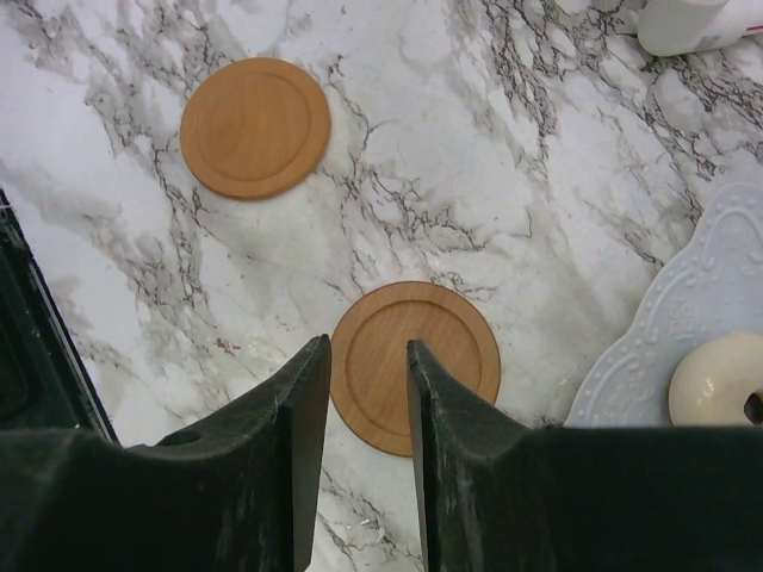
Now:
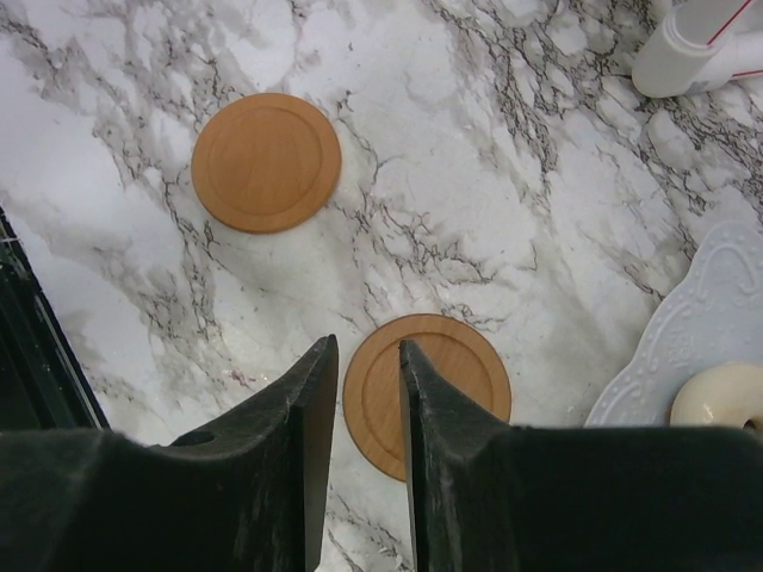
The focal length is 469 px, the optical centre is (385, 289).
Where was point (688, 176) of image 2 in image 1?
[697, 140]
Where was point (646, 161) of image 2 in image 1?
[652, 124]
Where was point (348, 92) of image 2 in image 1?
[340, 56]
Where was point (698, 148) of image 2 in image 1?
[708, 109]
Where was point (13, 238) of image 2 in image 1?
[7, 206]
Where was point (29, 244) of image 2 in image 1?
[21, 212]
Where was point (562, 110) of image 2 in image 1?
[562, 71]
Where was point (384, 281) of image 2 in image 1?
[372, 249]
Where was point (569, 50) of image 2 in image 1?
[571, 9]
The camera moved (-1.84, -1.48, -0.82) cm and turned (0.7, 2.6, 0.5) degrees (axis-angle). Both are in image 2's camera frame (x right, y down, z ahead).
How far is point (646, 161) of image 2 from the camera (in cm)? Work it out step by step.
Match in image 1: (652, 124)
Lens distortion: small
Corrected for the turn = (652, 124) rotated by (-0.7, -2.6, -0.5) degrees = (622, 132)
Shift in y = 132 - 161 = -29 px
Pixels from centre = 132 - 289 = -157 px
Depth = (focal length × move down - pixels from centre × move ahead) / shift = (469 × (-1.48) - (-157) × (-0.82)) / (-29) = (-694.12 - 128.74) / (-29) = -822.86 / (-29) = 28.4 cm
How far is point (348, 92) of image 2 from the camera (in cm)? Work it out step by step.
Match in image 1: (340, 56)
Lens distortion: small
Corrected for the turn = (340, 56) rotated by (-0.7, -2.6, -0.5) degrees = (317, 62)
Shift in x = 317 - 348 = -31 px
Pixels from centre = 317 - 385 = -68 px
Depth = (focal length × move right - pixels from centre × move ahead) / shift = (469 × (-1.84) - (-68) × (-0.82)) / (-31) = (-862.96 - 55.76) / (-31) = -918.72 / (-31) = 29.6 cm
